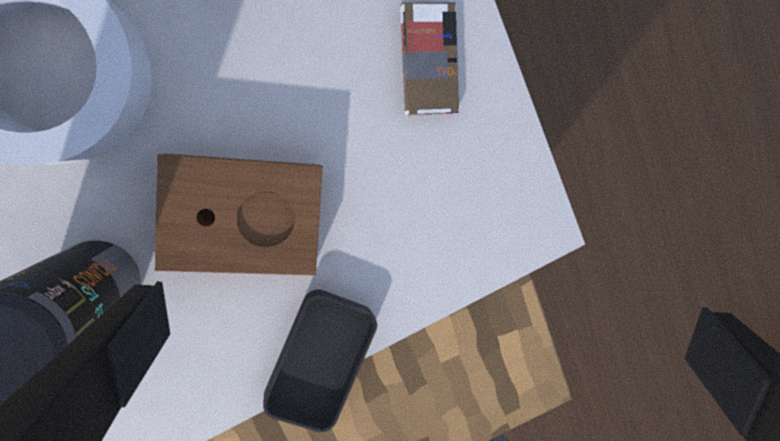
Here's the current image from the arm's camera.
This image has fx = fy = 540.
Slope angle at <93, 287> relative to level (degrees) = 90
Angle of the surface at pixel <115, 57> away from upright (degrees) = 90
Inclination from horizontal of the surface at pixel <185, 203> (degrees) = 0
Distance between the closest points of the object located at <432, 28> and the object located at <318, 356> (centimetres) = 13.7
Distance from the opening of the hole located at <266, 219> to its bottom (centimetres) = 0.4
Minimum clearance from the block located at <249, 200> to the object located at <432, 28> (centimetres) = 6.9
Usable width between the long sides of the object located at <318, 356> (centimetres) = 5.0
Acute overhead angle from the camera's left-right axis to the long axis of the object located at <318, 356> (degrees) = 66
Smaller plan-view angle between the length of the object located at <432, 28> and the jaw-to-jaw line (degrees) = 84
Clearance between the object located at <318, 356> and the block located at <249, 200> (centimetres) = 1.7
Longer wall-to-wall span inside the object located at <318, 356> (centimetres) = 8.9
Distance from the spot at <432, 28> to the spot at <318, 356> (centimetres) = 24.5
